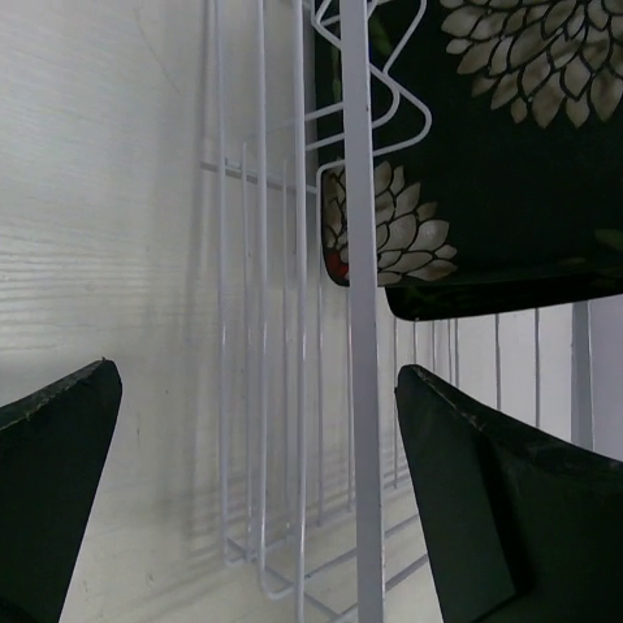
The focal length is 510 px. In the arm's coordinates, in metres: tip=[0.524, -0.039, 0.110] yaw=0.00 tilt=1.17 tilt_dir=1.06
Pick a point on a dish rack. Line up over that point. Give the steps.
Dish rack: at (314, 464)
Going straight down, the gripper lands at: (93, 364)
Offset right in the picture ≈ 0.152 m
Offset up in the picture ≈ -0.068 m
Picture right, in the arm's axes = (cos(yaw), sin(yaw)) = (cos(0.00), sin(0.00)) = (1.000, 0.000)
Picture up, in the arm's axes = (-sin(yaw), cos(yaw)) = (0.000, 1.000)
Move = offset right * picture right + offset up * picture up = 0.152 * (1.000, 0.000) + (-0.068) * (0.000, 1.000) = (0.152, -0.068) m
Goal = tip + move = (0.524, -0.039) + (0.152, -0.068) = (0.676, -0.107) m
Length of the move = sqrt(0.152^2 + (-0.068)^2) = 0.167 m
Already lined up (within 0.02 m)? 0.167 >= 0.02, so no
